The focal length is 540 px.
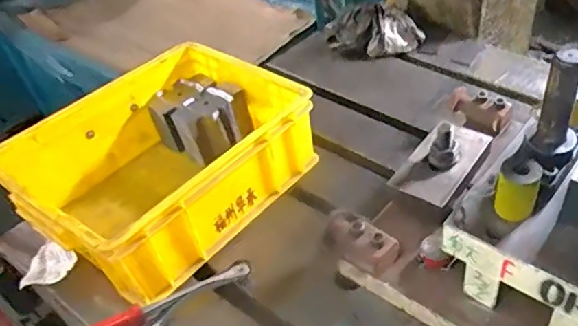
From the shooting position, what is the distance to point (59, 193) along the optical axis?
2.934ft

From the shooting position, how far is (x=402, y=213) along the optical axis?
684mm

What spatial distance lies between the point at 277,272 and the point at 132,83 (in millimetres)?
396

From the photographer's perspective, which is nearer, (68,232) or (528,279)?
(528,279)

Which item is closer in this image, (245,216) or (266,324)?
(266,324)

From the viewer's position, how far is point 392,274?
62.6 cm

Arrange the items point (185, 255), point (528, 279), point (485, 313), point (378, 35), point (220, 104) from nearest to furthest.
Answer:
point (528, 279), point (485, 313), point (185, 255), point (220, 104), point (378, 35)

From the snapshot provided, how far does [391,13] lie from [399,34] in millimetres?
41

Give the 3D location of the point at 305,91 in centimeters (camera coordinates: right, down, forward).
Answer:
(2.6, -9.8, 75.7)

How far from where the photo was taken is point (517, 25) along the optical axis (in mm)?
1193

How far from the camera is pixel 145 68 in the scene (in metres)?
0.900

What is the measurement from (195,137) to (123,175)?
173mm

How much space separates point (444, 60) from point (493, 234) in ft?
1.899

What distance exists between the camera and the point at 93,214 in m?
0.917

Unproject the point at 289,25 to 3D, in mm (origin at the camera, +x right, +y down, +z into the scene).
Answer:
(16, -591, 2384)

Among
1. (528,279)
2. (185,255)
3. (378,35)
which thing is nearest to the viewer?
(528,279)

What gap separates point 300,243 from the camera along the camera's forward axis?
692mm

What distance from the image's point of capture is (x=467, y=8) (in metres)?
1.060

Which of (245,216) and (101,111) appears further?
(101,111)

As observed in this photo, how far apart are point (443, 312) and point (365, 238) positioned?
0.123m

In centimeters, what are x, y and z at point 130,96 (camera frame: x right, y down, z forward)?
(-23.5, -10.0, 89.0)

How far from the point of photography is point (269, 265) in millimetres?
692

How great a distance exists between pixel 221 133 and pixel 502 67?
21.10 inches
